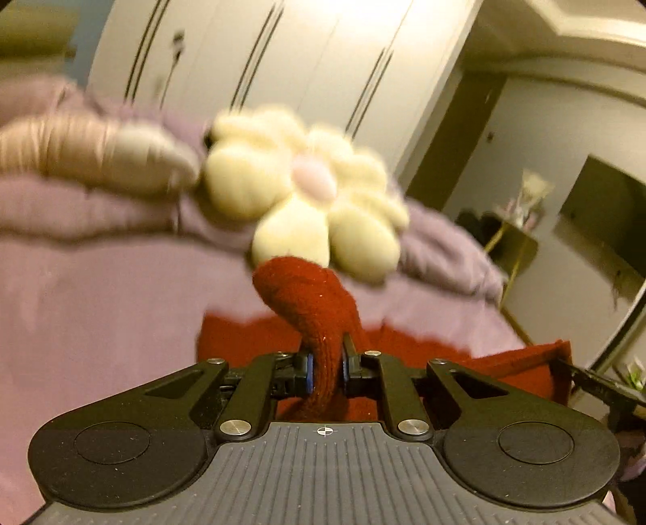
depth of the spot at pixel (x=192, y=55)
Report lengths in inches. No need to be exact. Approximately 57 in
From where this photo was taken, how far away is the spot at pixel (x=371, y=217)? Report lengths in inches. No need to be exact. Approximately 26 in
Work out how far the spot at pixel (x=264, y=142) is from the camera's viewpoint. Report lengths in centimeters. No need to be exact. Approximately 60 cm
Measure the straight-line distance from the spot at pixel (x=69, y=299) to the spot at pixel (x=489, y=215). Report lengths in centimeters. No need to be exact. Approximately 259 cm
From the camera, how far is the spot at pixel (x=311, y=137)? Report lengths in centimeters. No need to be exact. Approximately 76 cm
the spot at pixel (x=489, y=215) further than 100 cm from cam Yes
